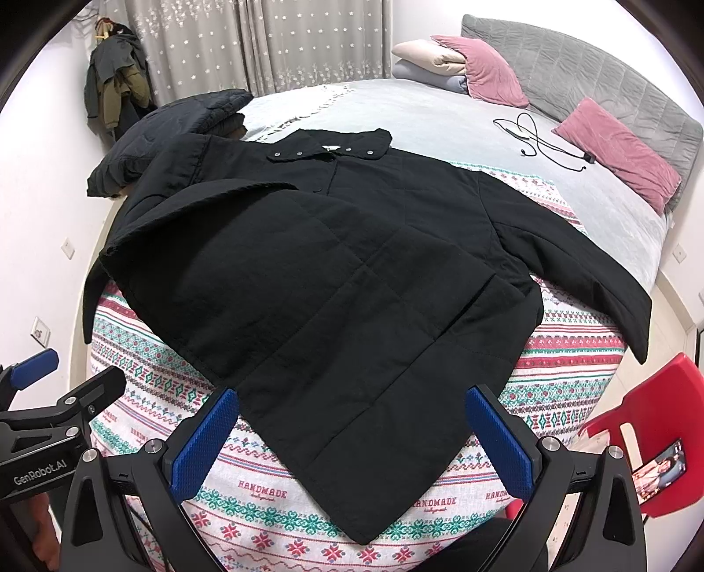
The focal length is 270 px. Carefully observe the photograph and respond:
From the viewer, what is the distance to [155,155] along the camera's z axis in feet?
1.149

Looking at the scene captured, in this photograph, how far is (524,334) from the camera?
0.707ft

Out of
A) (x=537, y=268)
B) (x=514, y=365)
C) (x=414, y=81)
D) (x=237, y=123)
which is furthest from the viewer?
(x=414, y=81)

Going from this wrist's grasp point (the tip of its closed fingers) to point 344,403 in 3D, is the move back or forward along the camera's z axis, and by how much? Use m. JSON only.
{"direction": "forward", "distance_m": 0.084}

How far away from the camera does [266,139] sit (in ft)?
1.940

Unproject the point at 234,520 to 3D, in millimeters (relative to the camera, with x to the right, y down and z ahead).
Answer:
(-100, 184, 163)

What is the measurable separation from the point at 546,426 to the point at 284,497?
263 millimetres

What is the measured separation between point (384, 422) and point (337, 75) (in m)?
2.596

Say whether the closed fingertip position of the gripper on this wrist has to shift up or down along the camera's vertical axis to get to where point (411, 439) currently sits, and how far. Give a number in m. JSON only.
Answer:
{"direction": "down", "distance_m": 0.066}

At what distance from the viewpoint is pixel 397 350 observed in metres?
0.236

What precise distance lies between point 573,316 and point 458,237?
20.2cm

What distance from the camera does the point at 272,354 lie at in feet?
0.735

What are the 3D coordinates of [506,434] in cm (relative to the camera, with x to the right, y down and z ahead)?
(5.2, 4.4, 7.4)

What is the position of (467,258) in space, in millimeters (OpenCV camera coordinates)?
(122, -51, 266)

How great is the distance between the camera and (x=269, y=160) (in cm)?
47.5

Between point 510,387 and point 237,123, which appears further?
point 237,123

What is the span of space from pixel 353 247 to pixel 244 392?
171 millimetres

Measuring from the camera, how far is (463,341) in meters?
0.235

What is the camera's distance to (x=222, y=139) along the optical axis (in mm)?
432

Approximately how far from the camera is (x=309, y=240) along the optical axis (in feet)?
0.807

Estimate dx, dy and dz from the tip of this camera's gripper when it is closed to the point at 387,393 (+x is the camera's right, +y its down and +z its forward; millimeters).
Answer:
(28, 35, 84)

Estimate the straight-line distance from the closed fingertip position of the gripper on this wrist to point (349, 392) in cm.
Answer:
9.5

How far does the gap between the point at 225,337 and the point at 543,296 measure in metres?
0.385

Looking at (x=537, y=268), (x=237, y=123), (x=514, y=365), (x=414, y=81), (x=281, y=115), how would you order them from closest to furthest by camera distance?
(x=514, y=365)
(x=537, y=268)
(x=237, y=123)
(x=281, y=115)
(x=414, y=81)

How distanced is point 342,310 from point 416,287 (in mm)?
76

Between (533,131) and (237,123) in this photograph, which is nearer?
(237,123)

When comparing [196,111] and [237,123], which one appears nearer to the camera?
[196,111]
